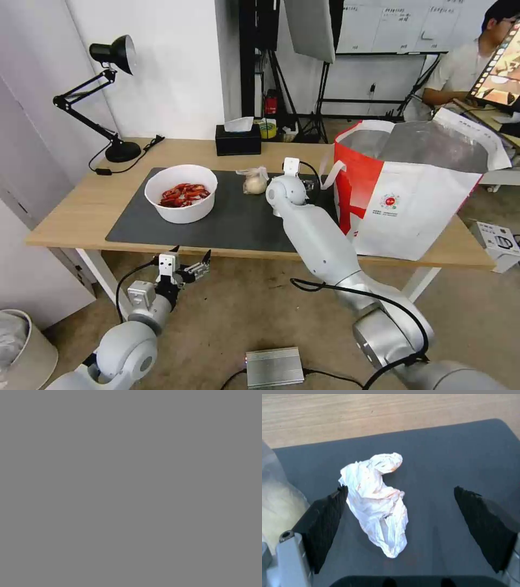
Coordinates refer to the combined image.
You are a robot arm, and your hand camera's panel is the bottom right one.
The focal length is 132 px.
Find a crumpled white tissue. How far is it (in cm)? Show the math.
Location: (378, 501)
Edge pixels: (350, 509), (404, 504)
Size in pixels = sqrt((404 - 350)^2 + (509 - 504)^2) = 54 px
Actual size ≈ 5.4 cm
Depth = focal length * actual size / size in pixels = 132 * 5.4 / 54 = 13.2 cm
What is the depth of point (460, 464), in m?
0.19
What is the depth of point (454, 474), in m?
0.18
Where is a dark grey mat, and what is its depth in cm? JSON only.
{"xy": [450, 461], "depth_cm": 18.7}
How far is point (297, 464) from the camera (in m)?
0.18
